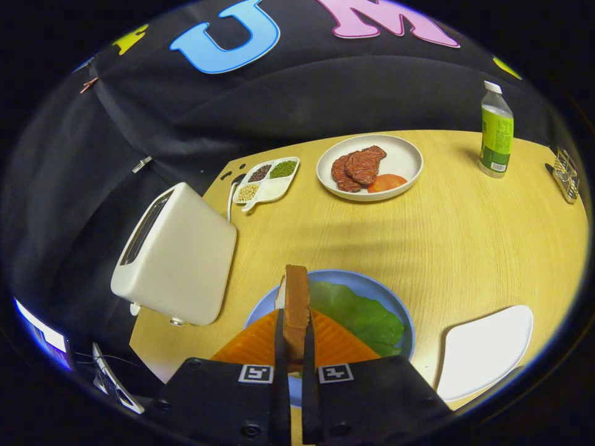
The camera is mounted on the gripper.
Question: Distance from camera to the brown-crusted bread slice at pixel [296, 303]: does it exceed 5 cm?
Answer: yes

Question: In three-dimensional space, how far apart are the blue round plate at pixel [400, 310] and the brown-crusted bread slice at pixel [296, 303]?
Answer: 13.2 cm

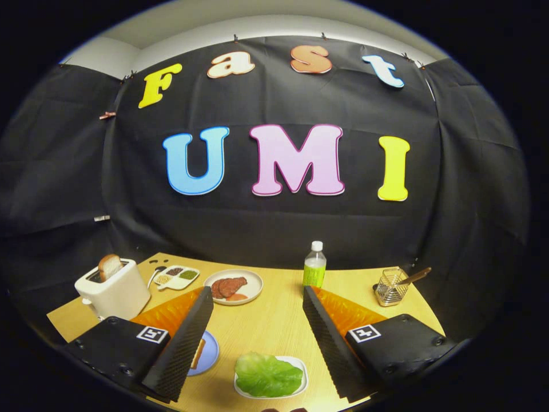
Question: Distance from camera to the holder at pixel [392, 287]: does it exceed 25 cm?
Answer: yes

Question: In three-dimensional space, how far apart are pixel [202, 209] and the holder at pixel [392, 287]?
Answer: 78.6 cm

